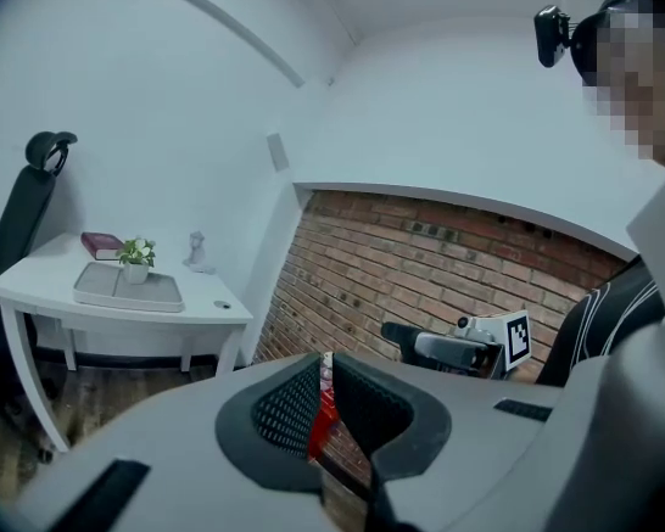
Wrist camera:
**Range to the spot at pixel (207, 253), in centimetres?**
About 92.1cm

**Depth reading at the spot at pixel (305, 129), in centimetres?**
About 106.2cm

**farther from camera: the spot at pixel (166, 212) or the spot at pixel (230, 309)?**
The spot at pixel (166, 212)

